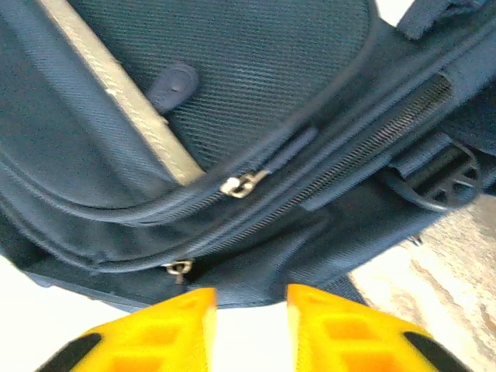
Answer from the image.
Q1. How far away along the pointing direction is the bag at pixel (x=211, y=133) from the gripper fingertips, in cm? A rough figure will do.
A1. Approx. 4 cm.

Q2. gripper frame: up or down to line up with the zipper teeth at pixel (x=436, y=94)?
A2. To aim directly at the zipper teeth at pixel (x=436, y=94), the end effector must shift, in its own frame, up.

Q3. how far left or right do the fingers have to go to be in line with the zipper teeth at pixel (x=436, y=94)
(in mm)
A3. Should be 66 mm right.

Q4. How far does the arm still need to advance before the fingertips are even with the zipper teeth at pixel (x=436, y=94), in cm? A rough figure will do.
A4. The zipper teeth at pixel (x=436, y=94) is 4 cm ahead.

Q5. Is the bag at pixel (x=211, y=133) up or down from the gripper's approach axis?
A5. In the tool frame, the vertical direction toward the bag at pixel (x=211, y=133) is up.

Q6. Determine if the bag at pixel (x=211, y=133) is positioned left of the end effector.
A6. Yes

